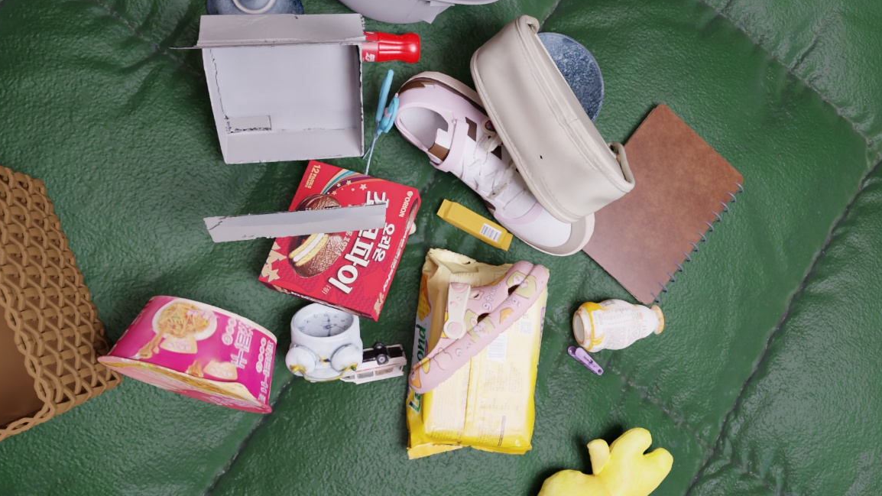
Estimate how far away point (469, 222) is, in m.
0.867
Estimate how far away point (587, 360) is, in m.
0.885
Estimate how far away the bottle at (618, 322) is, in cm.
88.3
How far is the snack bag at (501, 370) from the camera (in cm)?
84.1
